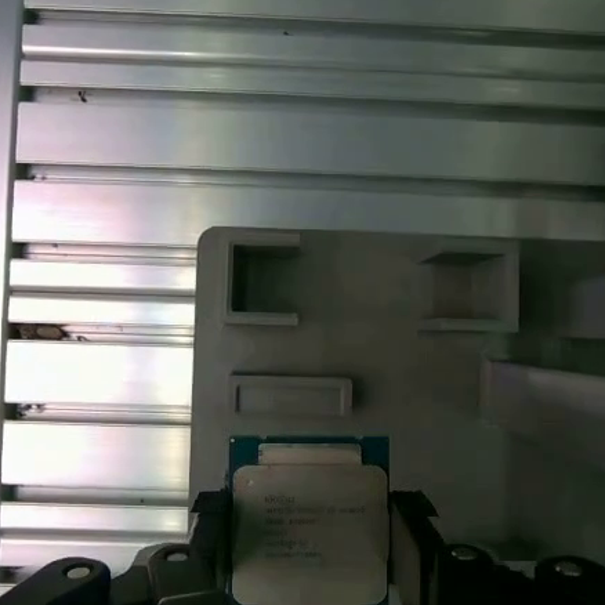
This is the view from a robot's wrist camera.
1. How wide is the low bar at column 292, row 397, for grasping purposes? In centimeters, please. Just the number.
1.8
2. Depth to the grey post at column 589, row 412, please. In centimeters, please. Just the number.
17.9
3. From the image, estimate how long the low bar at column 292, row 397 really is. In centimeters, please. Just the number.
5.5
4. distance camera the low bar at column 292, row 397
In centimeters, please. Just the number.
25.4
